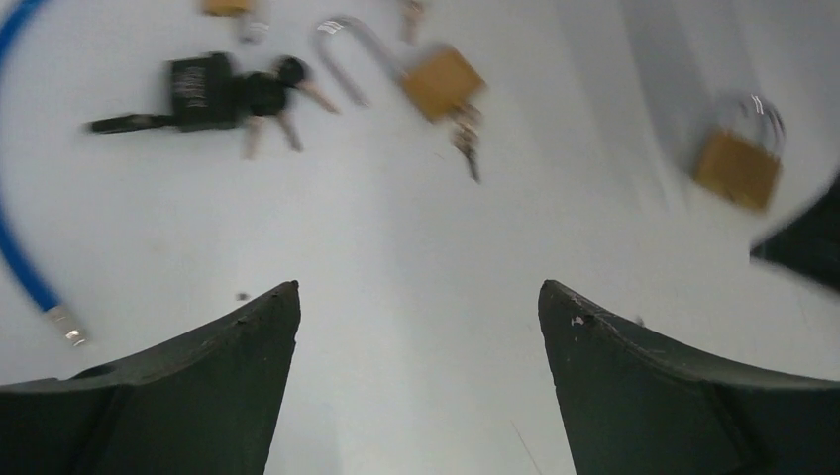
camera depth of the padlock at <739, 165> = 14 in
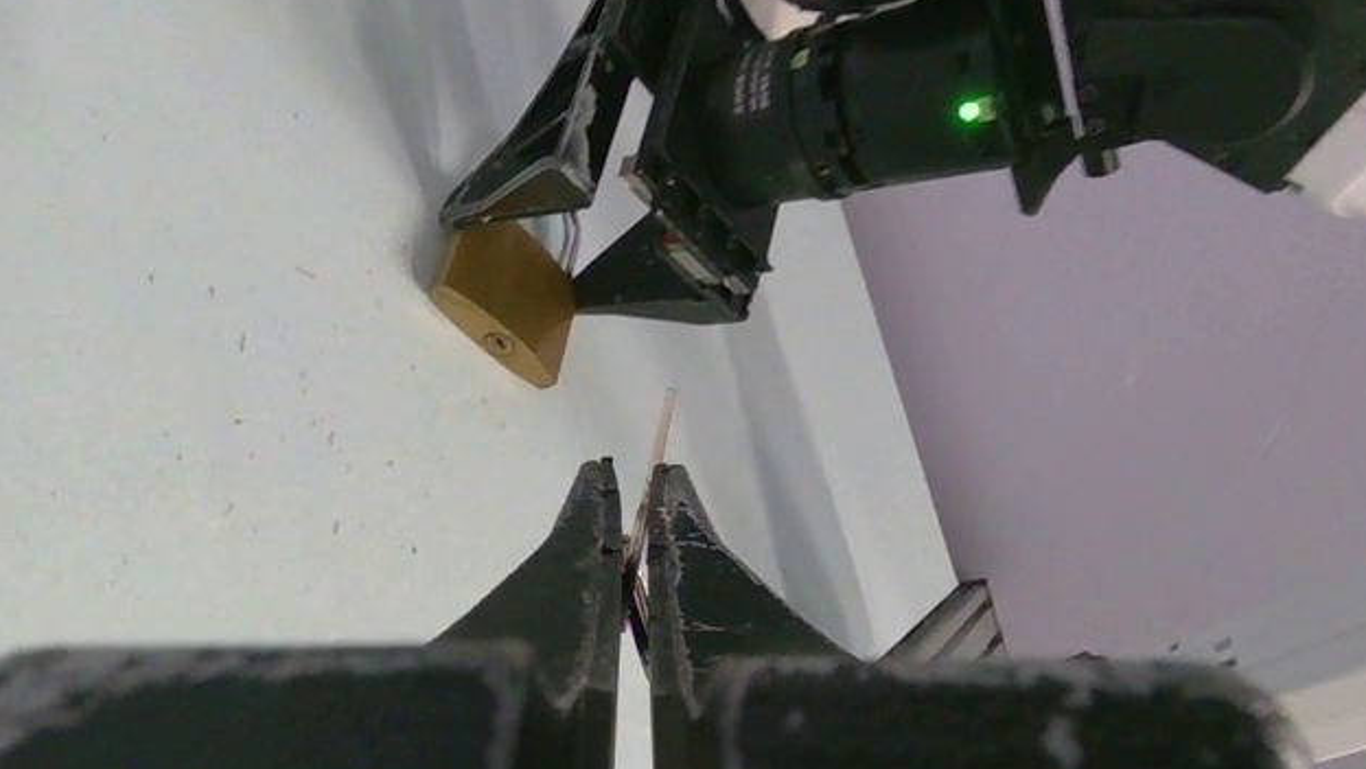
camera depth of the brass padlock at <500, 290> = 14 in
